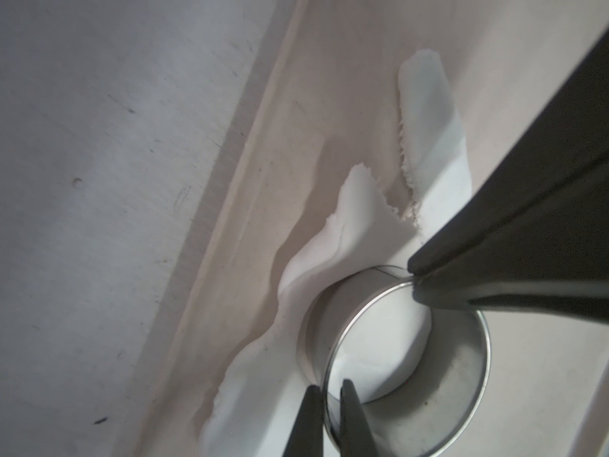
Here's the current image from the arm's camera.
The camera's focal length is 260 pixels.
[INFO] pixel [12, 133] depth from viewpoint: 8.2 centimetres.
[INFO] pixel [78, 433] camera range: 10.1 centimetres.
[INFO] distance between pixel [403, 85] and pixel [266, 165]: 6.8 centimetres.
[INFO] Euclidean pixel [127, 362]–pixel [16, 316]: 3.9 centimetres.
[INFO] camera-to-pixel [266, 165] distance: 10.4 centimetres.
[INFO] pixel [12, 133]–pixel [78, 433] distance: 10.8 centimetres.
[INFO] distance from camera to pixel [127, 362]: 10.2 centimetres.
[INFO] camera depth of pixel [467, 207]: 7.3 centimetres.
